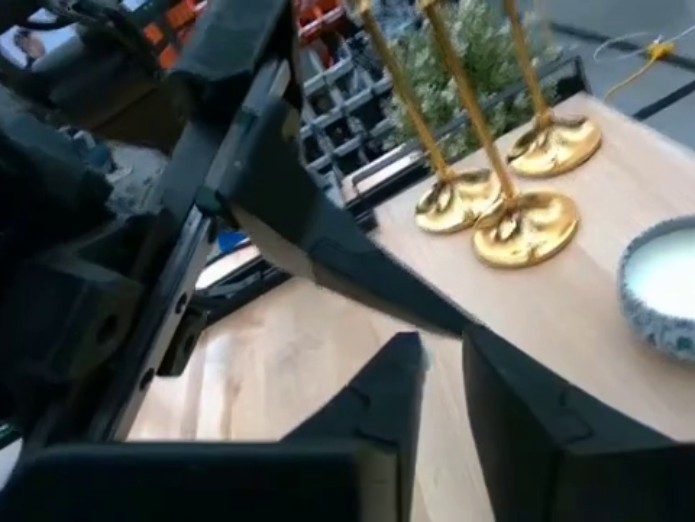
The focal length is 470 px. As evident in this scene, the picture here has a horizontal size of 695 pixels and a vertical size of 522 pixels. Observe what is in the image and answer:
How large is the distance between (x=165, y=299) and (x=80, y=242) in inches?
0.93

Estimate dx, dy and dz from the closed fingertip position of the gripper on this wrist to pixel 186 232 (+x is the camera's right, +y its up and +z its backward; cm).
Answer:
(-6.4, 2.7, -2.0)

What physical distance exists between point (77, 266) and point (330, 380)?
419 millimetres

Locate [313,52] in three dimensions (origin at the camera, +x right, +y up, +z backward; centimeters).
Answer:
(-14.6, 92.3, -210.1)

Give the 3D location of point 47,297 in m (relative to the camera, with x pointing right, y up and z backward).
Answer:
(-0.061, -0.008, -0.101)

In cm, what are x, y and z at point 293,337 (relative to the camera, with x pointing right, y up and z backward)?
(-6.6, -9.5, -59.2)

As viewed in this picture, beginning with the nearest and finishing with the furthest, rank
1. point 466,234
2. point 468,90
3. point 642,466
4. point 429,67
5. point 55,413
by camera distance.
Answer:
point 642,466 → point 55,413 → point 468,90 → point 466,234 → point 429,67

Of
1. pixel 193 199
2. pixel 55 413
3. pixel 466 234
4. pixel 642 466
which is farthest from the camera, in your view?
pixel 466 234

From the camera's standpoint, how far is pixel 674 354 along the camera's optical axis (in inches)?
6.75

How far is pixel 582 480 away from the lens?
48 millimetres

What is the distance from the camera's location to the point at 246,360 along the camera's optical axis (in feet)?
1.995

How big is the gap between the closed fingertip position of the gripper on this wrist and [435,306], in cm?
1.3

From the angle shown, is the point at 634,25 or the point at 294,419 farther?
the point at 634,25

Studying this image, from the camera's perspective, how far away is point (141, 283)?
120 millimetres

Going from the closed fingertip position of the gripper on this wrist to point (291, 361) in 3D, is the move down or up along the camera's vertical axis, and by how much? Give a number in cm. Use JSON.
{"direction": "down", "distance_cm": 9.9}

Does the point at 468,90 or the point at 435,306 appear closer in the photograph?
the point at 435,306

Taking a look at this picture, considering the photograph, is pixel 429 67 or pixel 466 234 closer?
pixel 466 234

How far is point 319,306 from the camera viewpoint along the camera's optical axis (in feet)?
1.992

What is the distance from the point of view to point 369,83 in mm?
2248

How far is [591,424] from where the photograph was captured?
58 millimetres

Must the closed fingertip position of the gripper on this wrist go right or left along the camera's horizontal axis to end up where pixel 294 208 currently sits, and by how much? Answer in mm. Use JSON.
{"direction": "left", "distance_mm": 35}

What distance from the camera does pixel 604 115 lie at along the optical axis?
32.3 cm

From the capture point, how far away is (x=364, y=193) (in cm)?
71.6

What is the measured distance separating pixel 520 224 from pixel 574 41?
2904 millimetres

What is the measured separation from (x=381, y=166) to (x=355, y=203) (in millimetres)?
115

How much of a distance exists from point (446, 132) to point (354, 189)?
34.4 cm
